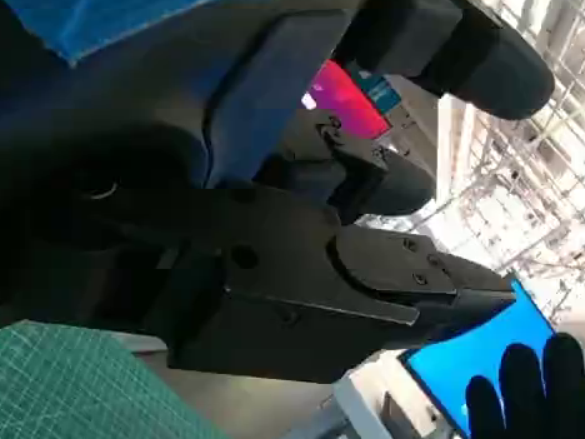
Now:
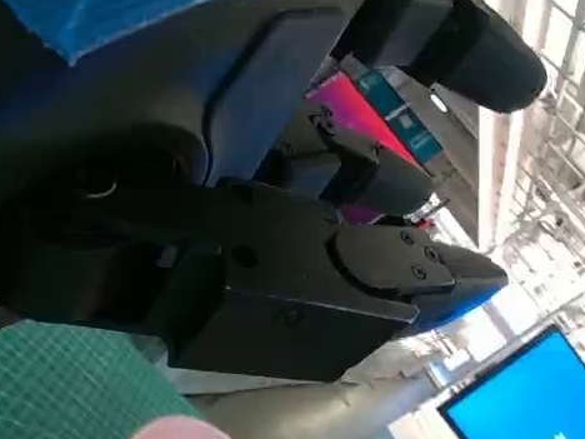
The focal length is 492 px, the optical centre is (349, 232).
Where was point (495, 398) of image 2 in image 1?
[454, 345]
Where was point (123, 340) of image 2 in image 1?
hidden
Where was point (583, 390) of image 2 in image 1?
[537, 335]
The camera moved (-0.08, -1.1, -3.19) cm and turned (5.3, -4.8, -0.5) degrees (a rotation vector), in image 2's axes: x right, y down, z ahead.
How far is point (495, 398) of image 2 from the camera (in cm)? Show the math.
Same point in image 1: (454, 345)
Lens distortion: small
Without the rotation = (454, 345) rotated by (-5.3, 4.8, 0.5) degrees = (500, 398)
Disparity in x = 500 − 495 = 5 px, too small to triangulate
Depth by eye ≈ 109.4 cm
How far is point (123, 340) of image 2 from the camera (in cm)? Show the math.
Same point in image 1: hidden, so can't triangulate
Depth by eye ≈ 49.1 cm
